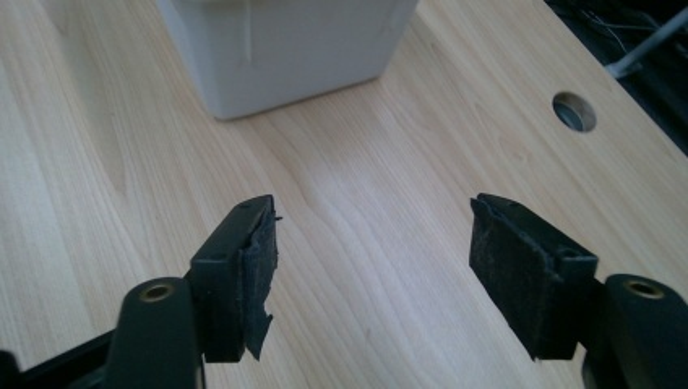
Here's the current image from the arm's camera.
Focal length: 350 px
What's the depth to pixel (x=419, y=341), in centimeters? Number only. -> 23.3
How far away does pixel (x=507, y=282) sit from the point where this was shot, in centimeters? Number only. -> 8.1
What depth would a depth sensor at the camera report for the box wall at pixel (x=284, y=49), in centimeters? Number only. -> 21.8
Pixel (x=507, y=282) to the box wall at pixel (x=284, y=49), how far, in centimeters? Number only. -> 19.1
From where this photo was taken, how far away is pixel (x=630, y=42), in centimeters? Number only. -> 149.0
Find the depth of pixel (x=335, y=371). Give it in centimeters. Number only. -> 21.6
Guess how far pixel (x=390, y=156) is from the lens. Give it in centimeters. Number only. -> 28.5
